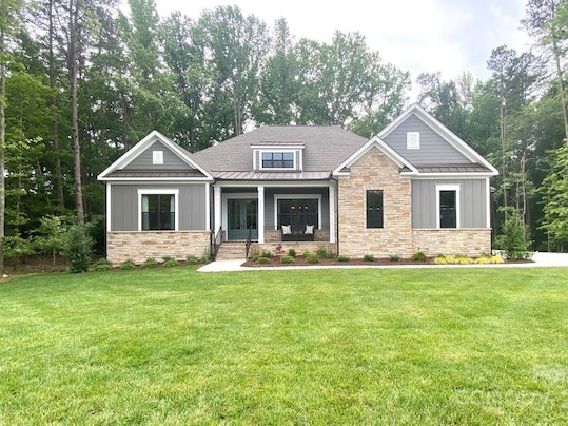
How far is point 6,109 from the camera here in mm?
16580

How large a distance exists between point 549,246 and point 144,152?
2790 centimetres

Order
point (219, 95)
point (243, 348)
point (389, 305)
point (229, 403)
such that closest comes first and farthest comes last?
point (229, 403)
point (243, 348)
point (389, 305)
point (219, 95)

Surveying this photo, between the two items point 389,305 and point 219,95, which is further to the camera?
point 219,95

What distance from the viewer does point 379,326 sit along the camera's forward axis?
452 cm

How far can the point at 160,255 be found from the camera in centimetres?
1388

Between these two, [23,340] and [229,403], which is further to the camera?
[23,340]

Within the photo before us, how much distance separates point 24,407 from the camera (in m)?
2.78

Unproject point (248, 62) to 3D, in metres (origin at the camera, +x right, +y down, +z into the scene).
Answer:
(-3.26, -13.98, 30.57)

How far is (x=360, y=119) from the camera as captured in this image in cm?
3063

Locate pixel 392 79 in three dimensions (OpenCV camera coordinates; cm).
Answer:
(1067, -1305, 3121)

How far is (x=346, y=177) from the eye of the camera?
42.7 ft

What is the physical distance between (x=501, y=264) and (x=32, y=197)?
23.5 metres

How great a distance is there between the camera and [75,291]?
824 centimetres

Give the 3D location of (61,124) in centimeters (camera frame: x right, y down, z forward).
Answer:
(-1312, -522, 2021)

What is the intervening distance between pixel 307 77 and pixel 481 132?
16.7 m

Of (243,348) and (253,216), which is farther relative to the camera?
(253,216)

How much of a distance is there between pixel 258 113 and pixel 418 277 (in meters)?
25.4

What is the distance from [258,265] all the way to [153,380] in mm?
8984

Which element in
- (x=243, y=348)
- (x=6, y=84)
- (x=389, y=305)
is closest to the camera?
(x=243, y=348)

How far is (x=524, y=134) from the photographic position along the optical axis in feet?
75.7

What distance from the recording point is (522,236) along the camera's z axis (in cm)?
1203

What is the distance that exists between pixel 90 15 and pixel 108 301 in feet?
47.7
